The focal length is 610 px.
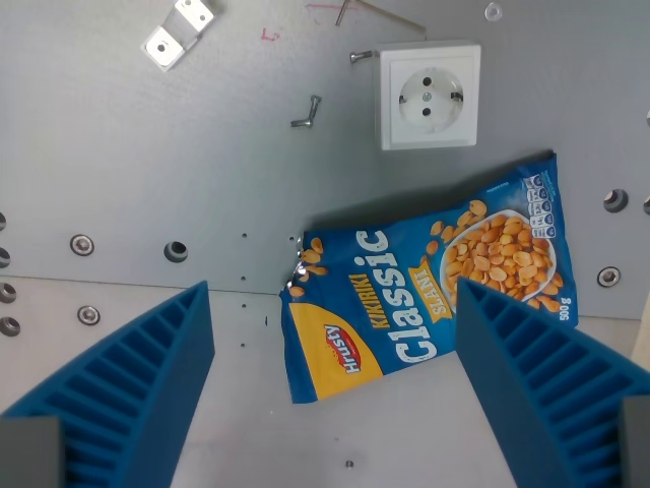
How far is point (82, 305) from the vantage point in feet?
1.65

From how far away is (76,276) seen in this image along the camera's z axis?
0.49 metres

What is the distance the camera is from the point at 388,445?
573mm

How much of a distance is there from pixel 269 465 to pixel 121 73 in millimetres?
370

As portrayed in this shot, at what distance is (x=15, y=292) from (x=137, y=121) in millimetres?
180

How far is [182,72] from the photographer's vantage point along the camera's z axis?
16.69 inches

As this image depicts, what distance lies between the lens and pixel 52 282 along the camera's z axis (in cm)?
49.4

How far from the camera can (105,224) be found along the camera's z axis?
1.550 feet

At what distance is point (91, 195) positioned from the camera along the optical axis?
1.517ft

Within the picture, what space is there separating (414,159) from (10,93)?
288 millimetres

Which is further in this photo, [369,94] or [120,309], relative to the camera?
[120,309]

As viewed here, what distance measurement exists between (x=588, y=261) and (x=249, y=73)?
0.982 feet

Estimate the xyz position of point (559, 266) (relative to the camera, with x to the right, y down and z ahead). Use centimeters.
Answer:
(17.4, 1.2, 46.5)

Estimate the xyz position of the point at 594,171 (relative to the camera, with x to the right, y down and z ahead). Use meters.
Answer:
(0.197, -0.059, 0.458)

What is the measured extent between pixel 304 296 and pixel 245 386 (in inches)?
4.94

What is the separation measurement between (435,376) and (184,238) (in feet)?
0.81

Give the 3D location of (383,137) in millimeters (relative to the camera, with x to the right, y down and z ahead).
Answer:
(36, -75, 407)

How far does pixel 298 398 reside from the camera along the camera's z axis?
0.51 m

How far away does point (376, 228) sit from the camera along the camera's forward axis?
0.44 m

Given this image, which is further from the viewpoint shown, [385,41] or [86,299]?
[86,299]
